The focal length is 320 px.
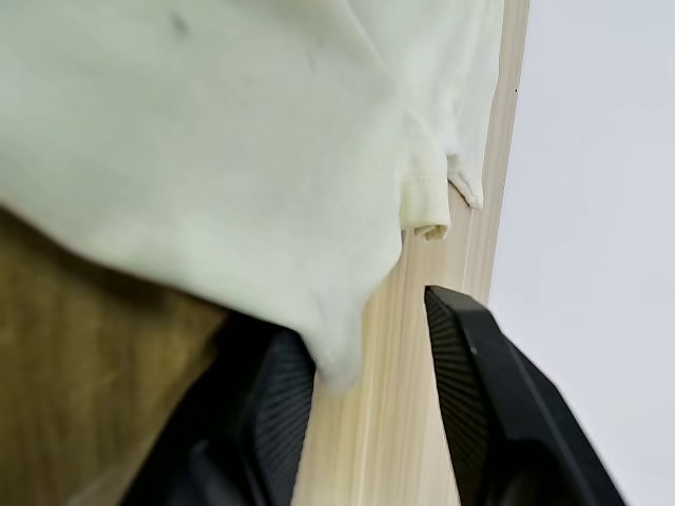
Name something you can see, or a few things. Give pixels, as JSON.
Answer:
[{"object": "sleeve cloth", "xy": [348, 347]}]

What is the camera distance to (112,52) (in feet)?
0.204

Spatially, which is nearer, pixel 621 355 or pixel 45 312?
pixel 45 312

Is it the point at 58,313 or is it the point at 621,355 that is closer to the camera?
the point at 58,313

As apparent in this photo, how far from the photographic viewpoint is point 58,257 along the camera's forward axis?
0.061 m

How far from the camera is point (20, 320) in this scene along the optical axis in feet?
0.201

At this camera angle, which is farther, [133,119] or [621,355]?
[621,355]

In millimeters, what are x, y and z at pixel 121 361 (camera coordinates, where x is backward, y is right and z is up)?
(-68, -47, -19)

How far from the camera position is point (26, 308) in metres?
0.062

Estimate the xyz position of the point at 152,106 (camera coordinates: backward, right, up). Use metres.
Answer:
(-0.070, -0.041, 0.036)

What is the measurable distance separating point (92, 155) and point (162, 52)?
2.8cm

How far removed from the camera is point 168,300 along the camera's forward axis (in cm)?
6.9

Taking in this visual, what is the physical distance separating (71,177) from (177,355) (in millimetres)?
41

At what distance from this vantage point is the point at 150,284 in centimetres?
6.9

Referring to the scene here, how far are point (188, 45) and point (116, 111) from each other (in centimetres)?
2.3

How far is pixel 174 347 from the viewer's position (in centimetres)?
7.0

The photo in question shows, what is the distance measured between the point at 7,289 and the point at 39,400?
0.074ft

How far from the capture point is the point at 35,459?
0.202 ft
